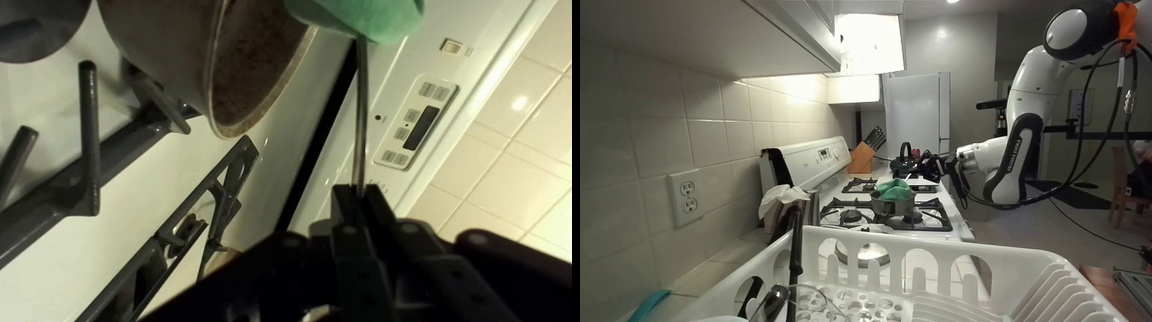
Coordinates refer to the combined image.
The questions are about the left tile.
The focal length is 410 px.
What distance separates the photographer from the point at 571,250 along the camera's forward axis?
691mm

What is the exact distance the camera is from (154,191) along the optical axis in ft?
1.212

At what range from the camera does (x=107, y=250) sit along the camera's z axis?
33.5 cm

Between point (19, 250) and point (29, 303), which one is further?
point (29, 303)

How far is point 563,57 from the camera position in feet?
1.765

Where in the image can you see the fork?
[361,117]

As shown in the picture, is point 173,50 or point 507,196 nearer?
point 173,50

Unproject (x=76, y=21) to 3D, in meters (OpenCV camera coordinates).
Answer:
(-0.090, -0.060, 0.178)

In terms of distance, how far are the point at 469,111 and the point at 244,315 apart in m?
0.499

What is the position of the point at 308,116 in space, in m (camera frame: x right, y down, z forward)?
(0.033, -0.065, 0.601)

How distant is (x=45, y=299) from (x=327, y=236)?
0.237 metres

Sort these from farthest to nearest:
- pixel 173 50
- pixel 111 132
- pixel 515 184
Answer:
pixel 515 184 → pixel 111 132 → pixel 173 50

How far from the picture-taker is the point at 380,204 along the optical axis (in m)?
0.148

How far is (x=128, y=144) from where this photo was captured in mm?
281

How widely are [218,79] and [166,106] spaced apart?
0.192 feet

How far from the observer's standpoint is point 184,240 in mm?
471

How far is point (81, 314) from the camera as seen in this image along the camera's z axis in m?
0.345

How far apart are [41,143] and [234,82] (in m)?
0.108

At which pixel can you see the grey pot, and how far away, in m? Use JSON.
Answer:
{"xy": [163, 28], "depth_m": 0.146}
